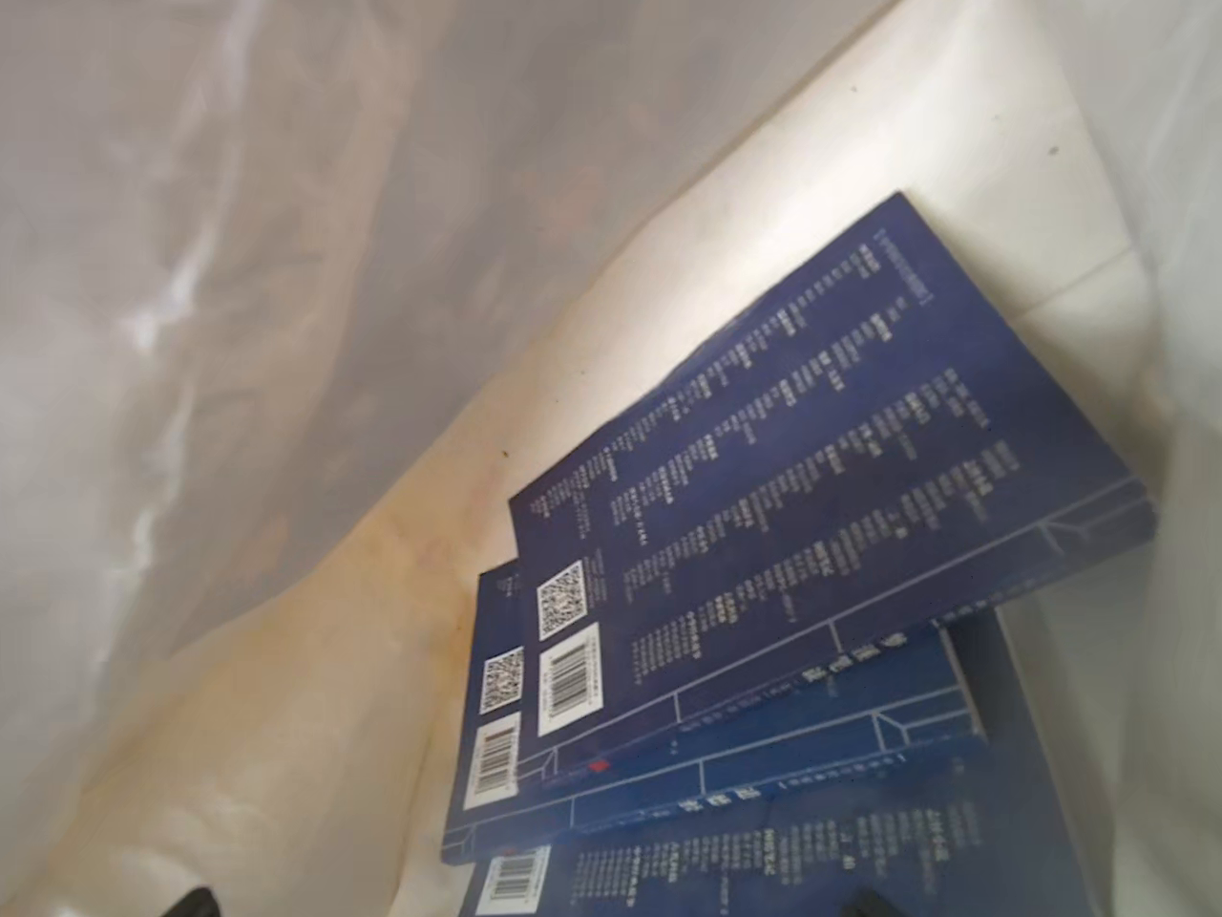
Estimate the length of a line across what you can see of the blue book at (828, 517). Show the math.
Real span ≈ 19.0 cm
Edge pixels: (524, 757), (1032, 357)
Apparent span = √((1032 - 524)² + (757 - 357)²) = 647 px
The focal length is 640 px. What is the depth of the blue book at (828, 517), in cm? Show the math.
Depth = focal length × real span / apparent span = 640 × 19.0 / 647 = 18.8 cm
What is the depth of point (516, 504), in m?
0.298
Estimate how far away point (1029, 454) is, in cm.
15.1
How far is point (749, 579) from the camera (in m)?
0.197
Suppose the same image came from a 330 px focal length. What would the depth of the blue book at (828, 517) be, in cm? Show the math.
Depth = focal length × real span / apparent span = 330 × 19.0 / 647 = 9.7 cm
